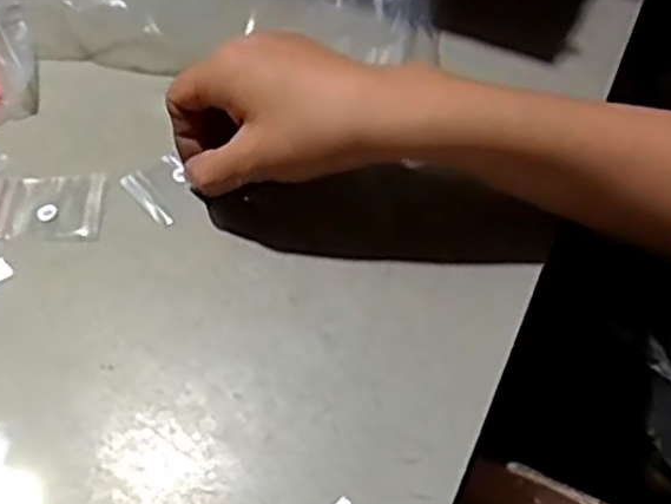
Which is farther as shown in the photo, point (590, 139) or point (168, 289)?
point (168, 289)

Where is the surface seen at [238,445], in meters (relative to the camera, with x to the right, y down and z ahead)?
(-0.044, 0.088, 0.372)

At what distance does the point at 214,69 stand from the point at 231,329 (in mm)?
126

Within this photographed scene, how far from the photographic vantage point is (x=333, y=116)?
0.37 m

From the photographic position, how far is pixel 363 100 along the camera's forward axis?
0.37 meters

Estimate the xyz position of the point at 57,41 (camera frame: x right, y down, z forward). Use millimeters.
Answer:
(-171, -129, 498)

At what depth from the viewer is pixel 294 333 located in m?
0.40

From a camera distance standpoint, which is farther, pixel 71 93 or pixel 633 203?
pixel 71 93

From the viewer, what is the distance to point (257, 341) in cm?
39.8

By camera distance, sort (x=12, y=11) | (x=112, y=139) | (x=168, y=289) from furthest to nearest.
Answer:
(x=12, y=11)
(x=112, y=139)
(x=168, y=289)

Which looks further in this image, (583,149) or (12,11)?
(12,11)

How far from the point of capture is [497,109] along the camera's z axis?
37.2 cm

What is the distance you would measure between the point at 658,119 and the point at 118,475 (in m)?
0.29

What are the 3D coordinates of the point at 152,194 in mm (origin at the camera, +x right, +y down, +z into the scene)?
(-99, -31, 441)

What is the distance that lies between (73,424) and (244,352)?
0.277 feet

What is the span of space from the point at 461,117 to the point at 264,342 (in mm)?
142

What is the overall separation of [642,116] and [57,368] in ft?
0.99

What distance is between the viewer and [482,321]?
1.320ft

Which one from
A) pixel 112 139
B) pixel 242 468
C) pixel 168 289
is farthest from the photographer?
pixel 112 139

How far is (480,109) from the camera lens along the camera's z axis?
14.65 inches

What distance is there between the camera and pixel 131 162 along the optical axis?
451 mm

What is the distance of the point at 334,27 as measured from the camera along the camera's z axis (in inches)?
20.20

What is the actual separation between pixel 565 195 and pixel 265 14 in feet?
0.73
